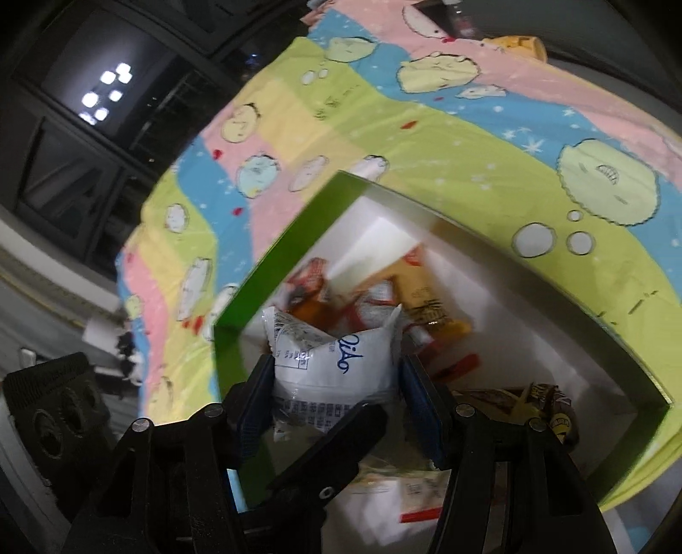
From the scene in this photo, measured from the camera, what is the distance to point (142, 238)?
1.915ft

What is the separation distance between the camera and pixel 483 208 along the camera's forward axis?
0.192 metres

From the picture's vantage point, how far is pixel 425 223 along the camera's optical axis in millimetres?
157

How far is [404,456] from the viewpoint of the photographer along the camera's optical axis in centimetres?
10.9

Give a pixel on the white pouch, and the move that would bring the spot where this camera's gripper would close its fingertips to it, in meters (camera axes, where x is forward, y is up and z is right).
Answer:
(337, 362), offset (-0.030, 0.009, -0.002)

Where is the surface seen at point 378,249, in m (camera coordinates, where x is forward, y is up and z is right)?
(0.241, 0.039, 0.037)

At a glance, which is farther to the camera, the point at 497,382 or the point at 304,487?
the point at 497,382

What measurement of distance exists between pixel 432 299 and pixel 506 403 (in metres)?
0.078

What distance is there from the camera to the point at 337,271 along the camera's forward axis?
26.2 cm

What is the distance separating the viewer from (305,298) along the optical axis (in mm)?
188

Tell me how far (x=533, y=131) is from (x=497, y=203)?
121mm

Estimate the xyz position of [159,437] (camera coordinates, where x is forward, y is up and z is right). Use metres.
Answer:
(0.061, -0.048, -0.059)

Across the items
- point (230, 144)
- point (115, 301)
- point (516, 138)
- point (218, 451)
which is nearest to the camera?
point (218, 451)

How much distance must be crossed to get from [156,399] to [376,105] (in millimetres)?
765

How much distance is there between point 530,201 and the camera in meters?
0.165

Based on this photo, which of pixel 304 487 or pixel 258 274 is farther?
pixel 258 274

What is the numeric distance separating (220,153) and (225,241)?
21.6 cm

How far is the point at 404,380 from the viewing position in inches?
4.12
